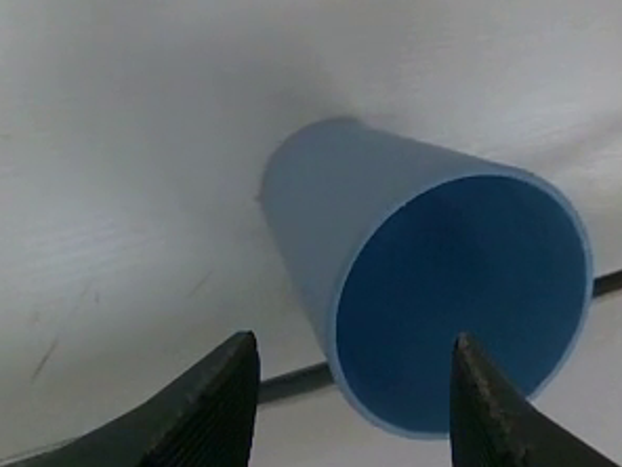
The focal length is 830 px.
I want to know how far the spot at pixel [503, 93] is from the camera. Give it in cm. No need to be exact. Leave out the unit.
36
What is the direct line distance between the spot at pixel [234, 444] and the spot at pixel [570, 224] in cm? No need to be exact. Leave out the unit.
16
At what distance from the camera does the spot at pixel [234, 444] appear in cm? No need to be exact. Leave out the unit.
12
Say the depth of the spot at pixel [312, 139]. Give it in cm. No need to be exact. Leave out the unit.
32
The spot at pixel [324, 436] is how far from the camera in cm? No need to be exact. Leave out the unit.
39
